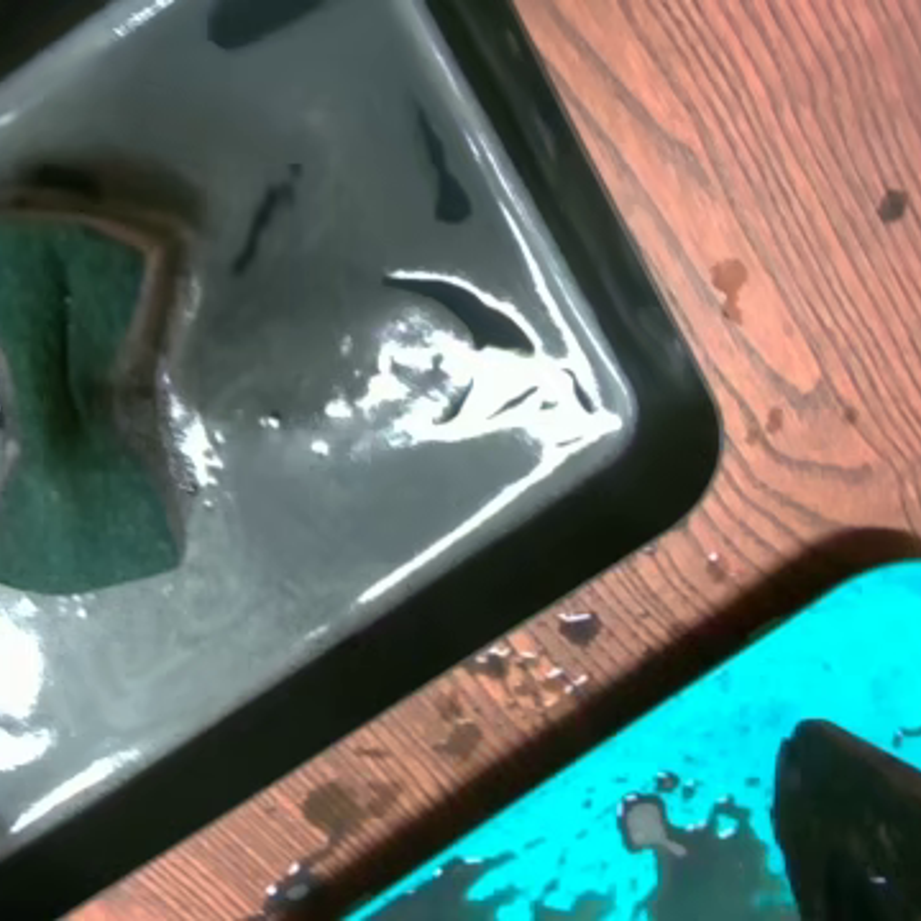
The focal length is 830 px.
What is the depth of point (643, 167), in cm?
22.8
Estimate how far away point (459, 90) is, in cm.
20.9
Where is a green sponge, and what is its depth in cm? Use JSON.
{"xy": [49, 269], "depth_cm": 18.1}
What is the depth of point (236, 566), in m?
0.24
